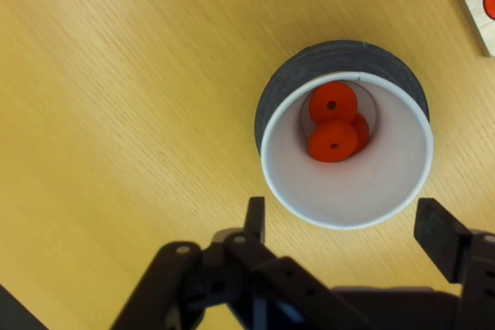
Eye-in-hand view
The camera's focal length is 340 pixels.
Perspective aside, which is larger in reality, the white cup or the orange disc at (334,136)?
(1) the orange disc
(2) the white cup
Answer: 2
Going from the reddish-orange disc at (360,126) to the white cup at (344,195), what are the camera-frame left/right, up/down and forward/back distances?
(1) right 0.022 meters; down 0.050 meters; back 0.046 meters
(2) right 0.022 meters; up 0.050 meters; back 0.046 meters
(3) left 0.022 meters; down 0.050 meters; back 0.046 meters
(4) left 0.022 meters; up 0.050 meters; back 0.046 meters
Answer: 3
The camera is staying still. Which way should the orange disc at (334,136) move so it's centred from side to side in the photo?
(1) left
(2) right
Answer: 1
